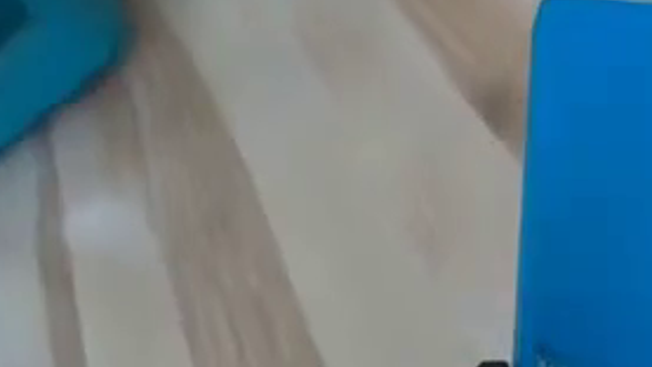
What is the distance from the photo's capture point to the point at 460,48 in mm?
292

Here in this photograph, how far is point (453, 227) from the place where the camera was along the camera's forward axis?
9.75 inches

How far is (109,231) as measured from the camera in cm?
35.5

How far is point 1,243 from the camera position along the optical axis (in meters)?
0.400

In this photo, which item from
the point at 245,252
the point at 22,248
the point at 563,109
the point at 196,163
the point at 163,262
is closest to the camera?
the point at 563,109

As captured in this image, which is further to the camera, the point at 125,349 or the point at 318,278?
the point at 125,349

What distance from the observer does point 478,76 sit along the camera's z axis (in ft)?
0.911

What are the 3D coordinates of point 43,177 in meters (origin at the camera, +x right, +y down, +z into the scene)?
(-0.132, -0.001, 0.410)

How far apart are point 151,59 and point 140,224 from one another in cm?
10.4

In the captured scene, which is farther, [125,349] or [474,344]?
[125,349]

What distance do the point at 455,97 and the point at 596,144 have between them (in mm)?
185

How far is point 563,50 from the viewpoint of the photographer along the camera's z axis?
0.327 ft

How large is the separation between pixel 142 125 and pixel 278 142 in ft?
0.302

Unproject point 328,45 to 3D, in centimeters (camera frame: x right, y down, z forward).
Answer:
(0.3, -5.8, 33.9)

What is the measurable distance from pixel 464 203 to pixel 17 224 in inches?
9.43

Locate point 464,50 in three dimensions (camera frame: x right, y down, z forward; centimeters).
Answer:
(5.3, -5.0, 29.0)

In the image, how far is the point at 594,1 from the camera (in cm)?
10.0

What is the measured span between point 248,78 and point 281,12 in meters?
0.037

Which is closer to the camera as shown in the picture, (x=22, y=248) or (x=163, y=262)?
(x=163, y=262)

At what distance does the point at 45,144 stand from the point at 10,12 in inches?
4.00

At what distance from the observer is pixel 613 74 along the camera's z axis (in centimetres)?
9.8

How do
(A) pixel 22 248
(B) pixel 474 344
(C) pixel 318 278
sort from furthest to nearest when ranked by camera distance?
(A) pixel 22 248, (C) pixel 318 278, (B) pixel 474 344

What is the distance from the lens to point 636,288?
92 millimetres
